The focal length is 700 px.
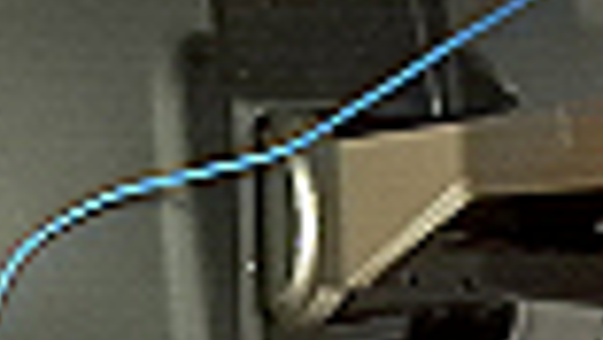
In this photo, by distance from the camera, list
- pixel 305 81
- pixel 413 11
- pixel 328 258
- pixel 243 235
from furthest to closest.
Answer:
pixel 413 11
pixel 305 81
pixel 243 235
pixel 328 258

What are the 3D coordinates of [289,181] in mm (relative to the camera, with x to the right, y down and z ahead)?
(-6, 6, 360)

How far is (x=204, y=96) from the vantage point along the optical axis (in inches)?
16.07

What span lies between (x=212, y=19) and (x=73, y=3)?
0.08 m

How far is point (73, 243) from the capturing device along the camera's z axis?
0.38 m

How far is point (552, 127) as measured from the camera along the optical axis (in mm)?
248

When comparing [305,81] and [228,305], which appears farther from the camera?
[305,81]

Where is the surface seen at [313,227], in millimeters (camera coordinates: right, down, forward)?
(5, 29, 348)

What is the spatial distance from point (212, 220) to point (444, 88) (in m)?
0.23

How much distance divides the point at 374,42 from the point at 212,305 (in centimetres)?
24.4

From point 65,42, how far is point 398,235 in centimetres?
22.1

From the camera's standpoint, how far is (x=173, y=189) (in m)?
0.40

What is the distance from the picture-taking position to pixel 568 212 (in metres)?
0.33

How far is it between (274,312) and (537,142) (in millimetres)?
186

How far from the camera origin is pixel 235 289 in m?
0.39

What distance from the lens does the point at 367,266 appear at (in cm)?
32.2

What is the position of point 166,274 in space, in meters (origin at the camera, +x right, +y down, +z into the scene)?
(-0.077, 0.059, 0.390)

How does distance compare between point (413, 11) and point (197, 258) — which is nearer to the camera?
point (197, 258)

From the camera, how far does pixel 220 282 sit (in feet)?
1.29

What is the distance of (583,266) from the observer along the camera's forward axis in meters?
0.24

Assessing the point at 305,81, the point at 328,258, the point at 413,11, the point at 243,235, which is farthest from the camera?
the point at 413,11

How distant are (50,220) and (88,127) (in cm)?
5.7
